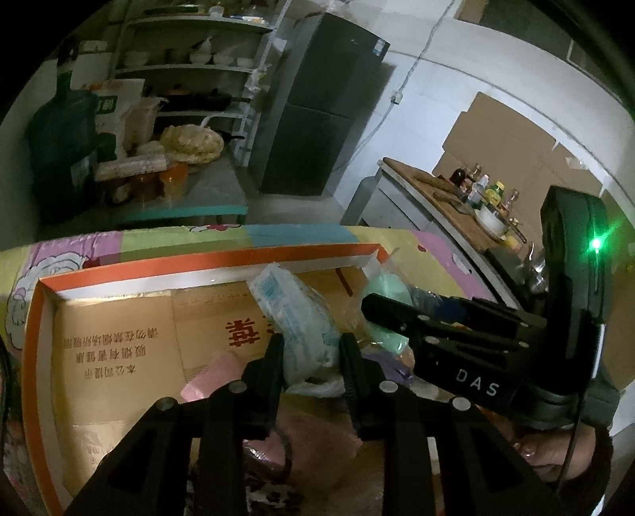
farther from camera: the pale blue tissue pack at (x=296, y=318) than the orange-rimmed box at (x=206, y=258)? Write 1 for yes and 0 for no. 0
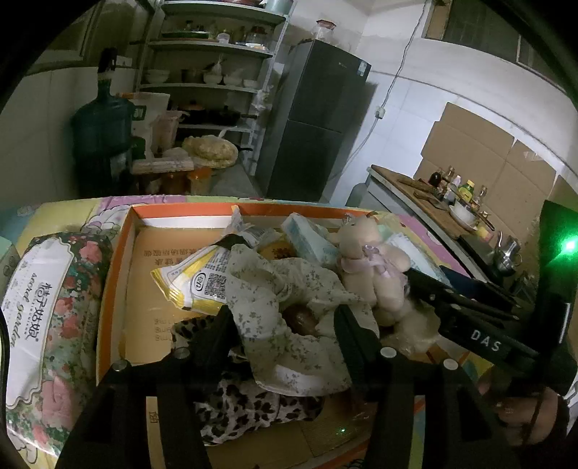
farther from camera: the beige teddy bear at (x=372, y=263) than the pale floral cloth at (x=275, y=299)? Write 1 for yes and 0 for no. 1
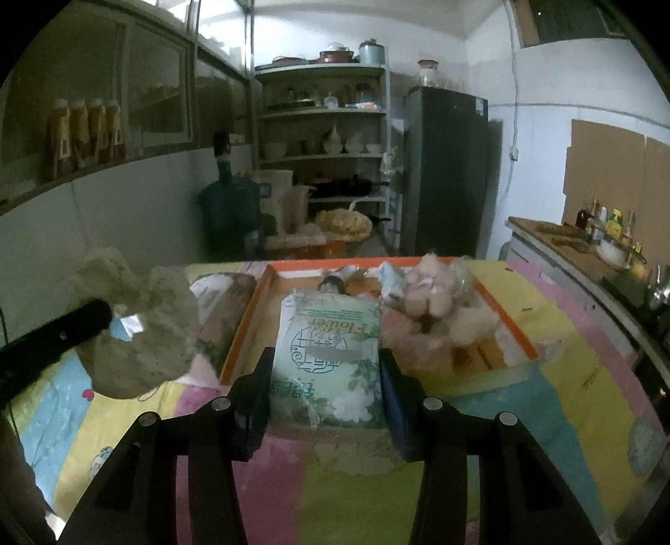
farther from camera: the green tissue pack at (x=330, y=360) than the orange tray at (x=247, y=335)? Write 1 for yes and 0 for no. 0
